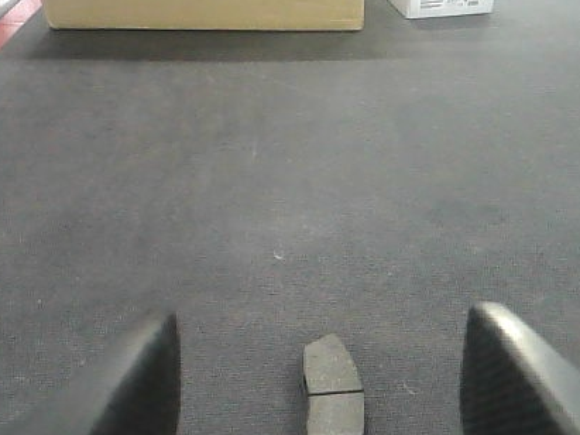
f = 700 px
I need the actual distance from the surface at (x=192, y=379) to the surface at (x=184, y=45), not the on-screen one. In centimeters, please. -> 62.4 centimeters.
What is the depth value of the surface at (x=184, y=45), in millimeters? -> 960 millimeters.
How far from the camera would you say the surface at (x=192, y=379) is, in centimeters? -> 44.2 centimeters.
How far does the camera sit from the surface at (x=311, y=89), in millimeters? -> 828 millimeters.
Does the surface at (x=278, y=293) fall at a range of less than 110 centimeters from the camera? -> Yes.
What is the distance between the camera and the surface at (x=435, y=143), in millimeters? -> 704 millimeters.
